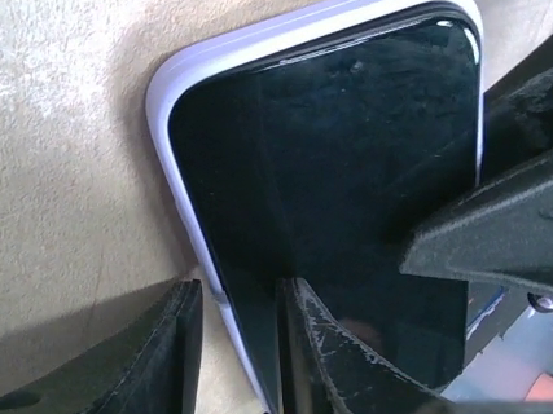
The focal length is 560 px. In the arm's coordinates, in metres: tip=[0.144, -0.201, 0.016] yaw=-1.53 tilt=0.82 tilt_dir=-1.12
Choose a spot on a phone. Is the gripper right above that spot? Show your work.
Phone: pixel (316, 109)
Spot straight below the gripper: (240, 289)
Offset right in the image ≈ 0.010 m
Offset up in the image ≈ 0.052 m
Image right, in the arm's axes = (cos(yaw), sin(yaw)) = (cos(-1.53), sin(-1.53)) = (0.041, -0.999)
Image up, in the arm's axes = (-sin(yaw), cos(yaw)) = (0.999, 0.041)
Move = offset right × image right + offset up × image up = 0.010 × (0.041, -0.999) + 0.052 × (0.999, 0.041) = (0.052, -0.008) m
Goal = tip + move = (0.144, -0.201) + (0.052, -0.008) = (0.196, -0.209) m
Length of the move = √(0.052² + (-0.008)²) = 0.053 m
Lined up (within 0.02 m)? 0.053 ≥ 0.02, so no
